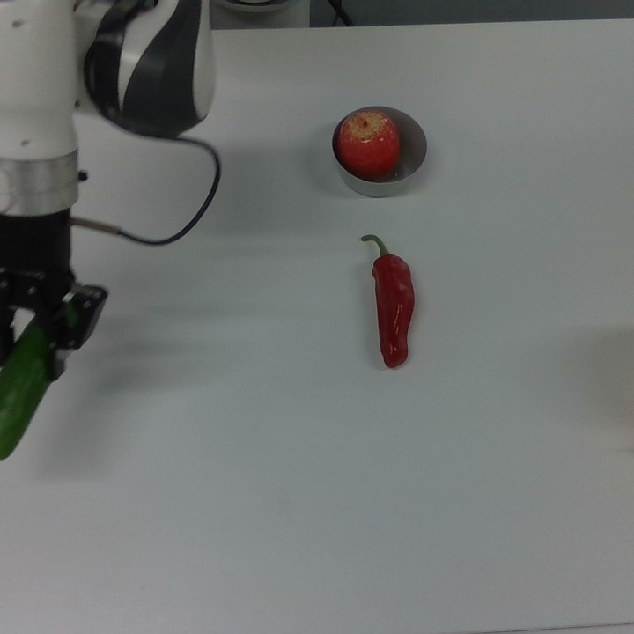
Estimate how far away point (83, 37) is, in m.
0.624
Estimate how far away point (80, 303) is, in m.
0.680
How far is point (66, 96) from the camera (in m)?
0.590
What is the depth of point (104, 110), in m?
0.661
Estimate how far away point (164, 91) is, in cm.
62.6
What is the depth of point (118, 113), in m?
0.660
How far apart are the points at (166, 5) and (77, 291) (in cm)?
24.9
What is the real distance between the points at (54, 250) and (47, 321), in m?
0.073
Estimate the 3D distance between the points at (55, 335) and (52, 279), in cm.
5.8
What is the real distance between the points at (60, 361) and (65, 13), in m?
0.309
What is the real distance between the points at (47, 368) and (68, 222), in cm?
14.7
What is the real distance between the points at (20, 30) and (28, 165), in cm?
9.9
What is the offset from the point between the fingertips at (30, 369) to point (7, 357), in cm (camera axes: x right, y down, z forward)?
-2.0, -1.2, -0.3
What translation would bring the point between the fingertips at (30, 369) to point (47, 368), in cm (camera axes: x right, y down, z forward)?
2.3, -0.2, -1.9
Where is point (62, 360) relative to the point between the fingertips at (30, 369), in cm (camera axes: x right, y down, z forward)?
3.6, -0.9, -1.7
